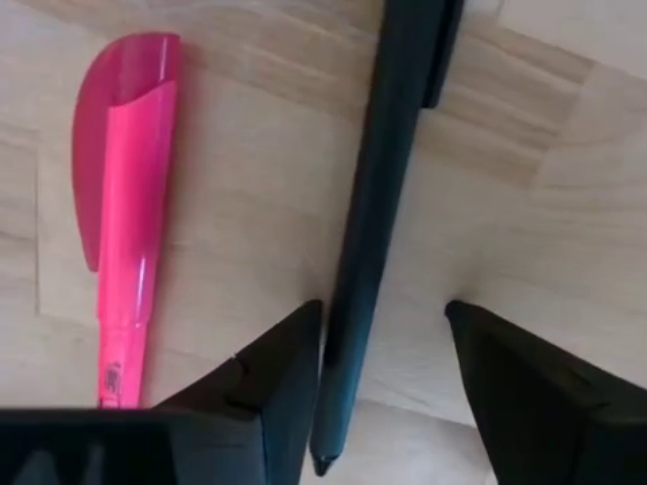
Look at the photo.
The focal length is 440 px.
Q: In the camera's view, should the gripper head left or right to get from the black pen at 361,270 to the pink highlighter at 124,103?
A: Left
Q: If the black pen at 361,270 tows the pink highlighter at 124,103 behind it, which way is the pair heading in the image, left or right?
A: Right
